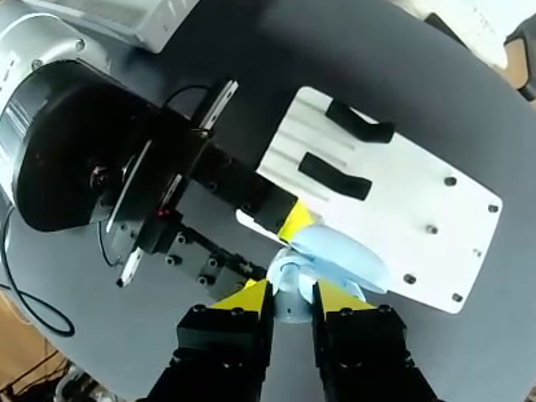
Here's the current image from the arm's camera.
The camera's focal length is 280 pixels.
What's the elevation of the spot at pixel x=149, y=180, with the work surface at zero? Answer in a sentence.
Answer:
It's 162 millimetres up.
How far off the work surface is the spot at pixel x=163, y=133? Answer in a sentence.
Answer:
It's 162 millimetres up.
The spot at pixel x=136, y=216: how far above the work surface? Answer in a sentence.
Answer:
It's 162 millimetres up.
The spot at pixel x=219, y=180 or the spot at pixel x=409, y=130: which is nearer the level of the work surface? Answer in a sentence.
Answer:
The spot at pixel x=409, y=130 is lower.
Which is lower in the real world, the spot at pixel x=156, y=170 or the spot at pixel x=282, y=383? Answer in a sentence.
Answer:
The spot at pixel x=282, y=383 is lower.
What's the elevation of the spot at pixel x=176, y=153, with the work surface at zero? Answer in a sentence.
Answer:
Its height is 162 millimetres.
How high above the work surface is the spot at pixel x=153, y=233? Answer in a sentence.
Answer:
It's 156 millimetres up.
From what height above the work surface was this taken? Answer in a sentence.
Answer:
The camera is at 289 millimetres.
